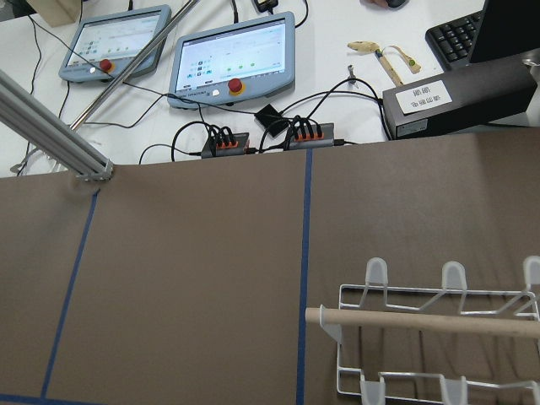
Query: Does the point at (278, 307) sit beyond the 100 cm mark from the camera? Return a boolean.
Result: False
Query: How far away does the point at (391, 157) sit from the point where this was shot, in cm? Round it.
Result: Maybe 59 cm.
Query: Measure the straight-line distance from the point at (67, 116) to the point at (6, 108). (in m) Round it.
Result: They're about 0.50 m apart.
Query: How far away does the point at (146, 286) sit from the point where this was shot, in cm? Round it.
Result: 62 cm or so.
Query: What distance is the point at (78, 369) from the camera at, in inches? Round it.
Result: Somewhere near 23 in.
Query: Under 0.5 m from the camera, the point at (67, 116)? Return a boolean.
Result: False
